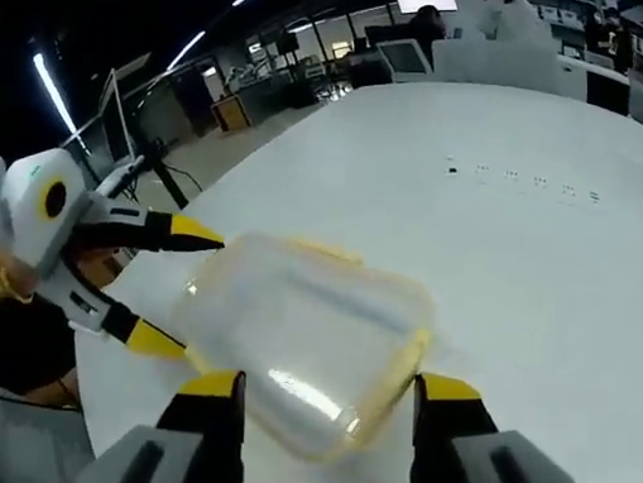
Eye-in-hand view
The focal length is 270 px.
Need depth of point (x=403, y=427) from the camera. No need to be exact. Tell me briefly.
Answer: Approximately 5 in.
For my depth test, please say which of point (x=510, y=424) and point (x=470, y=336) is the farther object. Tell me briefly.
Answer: Probably point (x=470, y=336).
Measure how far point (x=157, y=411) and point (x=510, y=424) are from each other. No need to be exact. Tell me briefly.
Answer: Approximately 12 in.
